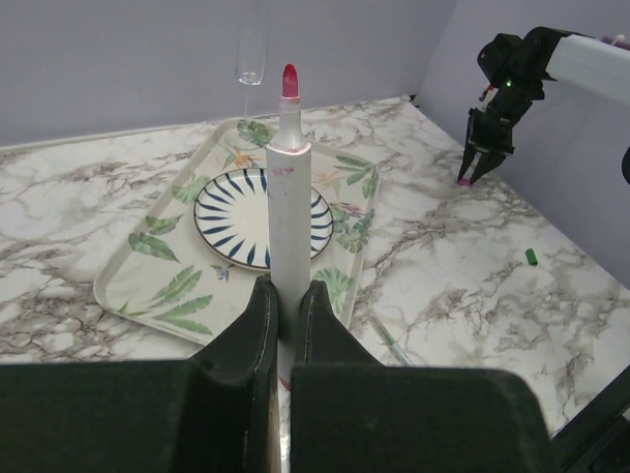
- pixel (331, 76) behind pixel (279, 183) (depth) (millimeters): 729
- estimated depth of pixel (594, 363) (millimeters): 570
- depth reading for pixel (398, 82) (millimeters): 962
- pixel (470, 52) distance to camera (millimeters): 884
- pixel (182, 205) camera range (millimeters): 594
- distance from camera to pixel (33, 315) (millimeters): 444
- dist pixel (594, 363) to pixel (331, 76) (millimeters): 686
